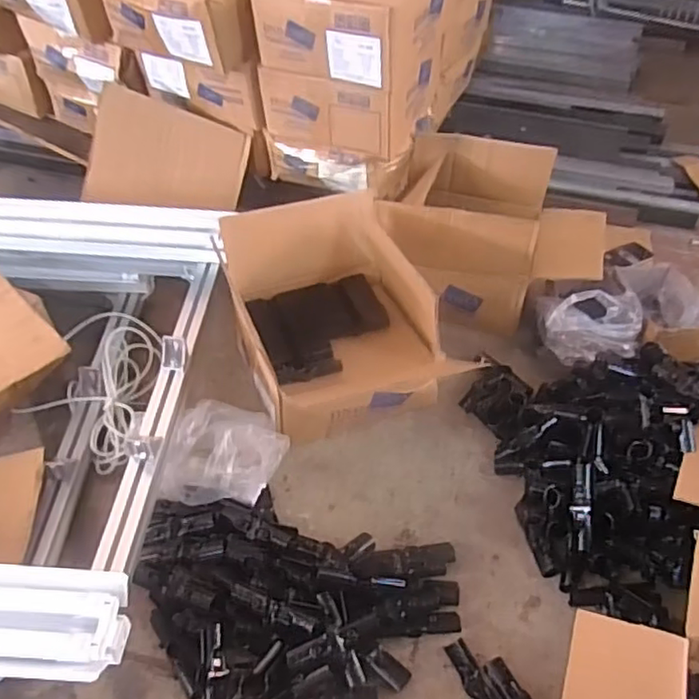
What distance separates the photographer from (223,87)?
139.2cm

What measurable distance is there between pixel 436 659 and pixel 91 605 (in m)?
0.458

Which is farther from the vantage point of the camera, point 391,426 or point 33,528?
point 391,426

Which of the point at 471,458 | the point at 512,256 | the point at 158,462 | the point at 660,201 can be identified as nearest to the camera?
the point at 158,462

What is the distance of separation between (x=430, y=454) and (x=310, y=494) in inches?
8.84

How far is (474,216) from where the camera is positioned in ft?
4.060

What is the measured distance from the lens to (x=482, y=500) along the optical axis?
1.044 metres

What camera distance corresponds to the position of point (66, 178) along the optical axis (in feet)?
5.896

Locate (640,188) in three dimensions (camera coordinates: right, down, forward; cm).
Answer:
(77.0, -41.6, 173.9)

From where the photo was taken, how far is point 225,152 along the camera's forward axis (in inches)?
56.02

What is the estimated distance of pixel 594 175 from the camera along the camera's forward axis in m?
1.786

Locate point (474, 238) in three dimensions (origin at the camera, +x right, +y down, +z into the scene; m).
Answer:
(0.237, -0.203, 1.240)

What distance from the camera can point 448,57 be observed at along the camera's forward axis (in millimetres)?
1572

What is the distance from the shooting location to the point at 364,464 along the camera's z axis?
3.609 ft

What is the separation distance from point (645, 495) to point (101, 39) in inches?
53.74

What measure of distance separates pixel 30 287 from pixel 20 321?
0.169m

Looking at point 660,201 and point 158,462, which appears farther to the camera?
point 660,201

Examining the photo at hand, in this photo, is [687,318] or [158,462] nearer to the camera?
[158,462]

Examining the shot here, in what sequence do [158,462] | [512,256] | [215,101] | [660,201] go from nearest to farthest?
[158,462]
[512,256]
[215,101]
[660,201]

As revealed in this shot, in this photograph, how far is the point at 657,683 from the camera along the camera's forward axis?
0.685 meters

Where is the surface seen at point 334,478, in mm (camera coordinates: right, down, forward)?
(-25, 224, 1083)

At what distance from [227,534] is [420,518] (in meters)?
0.311

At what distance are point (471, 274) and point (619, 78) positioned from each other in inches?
65.60
